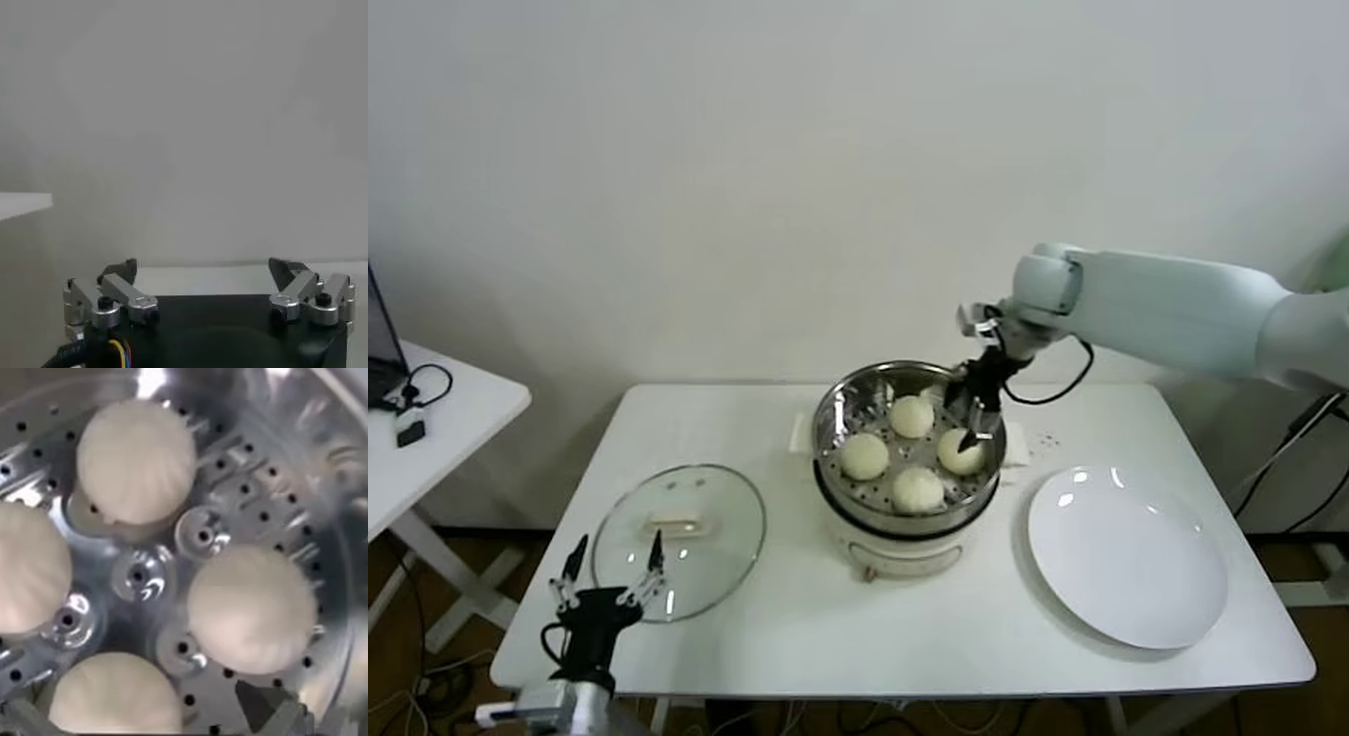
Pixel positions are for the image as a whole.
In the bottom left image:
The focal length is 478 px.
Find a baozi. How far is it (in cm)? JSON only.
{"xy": [136, 460], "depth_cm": 28.1}
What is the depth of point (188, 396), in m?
0.324
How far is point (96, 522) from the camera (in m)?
0.306
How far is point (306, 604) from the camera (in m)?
0.267
